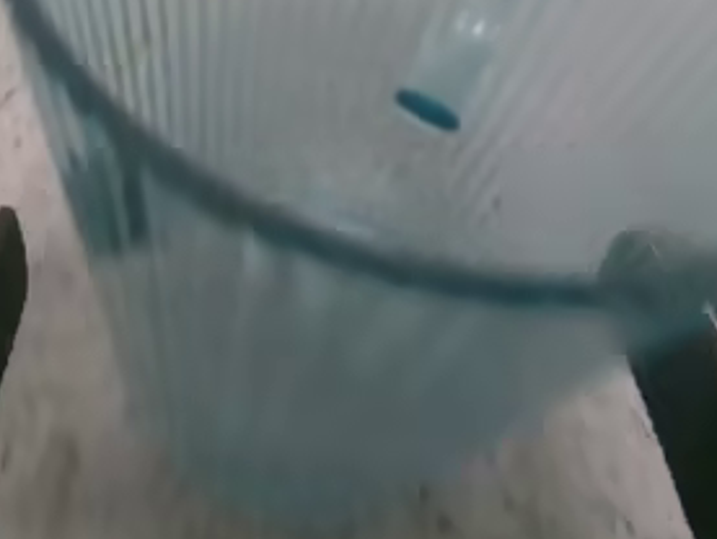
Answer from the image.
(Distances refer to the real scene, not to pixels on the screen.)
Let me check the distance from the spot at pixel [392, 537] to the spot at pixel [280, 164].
around 7.8 cm

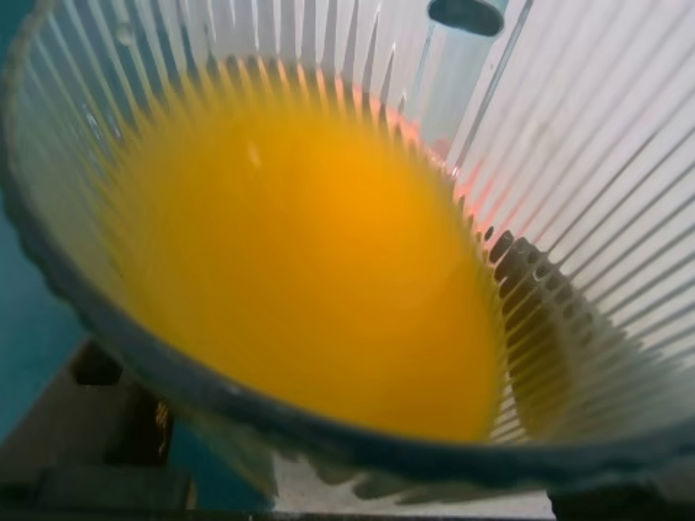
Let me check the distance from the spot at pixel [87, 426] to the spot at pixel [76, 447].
around 0.4 cm

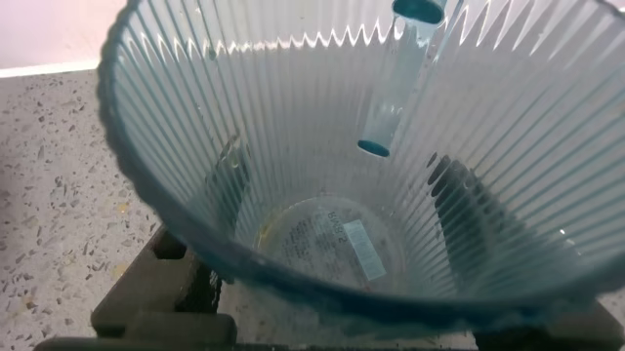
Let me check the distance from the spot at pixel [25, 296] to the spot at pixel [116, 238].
around 3.8 cm

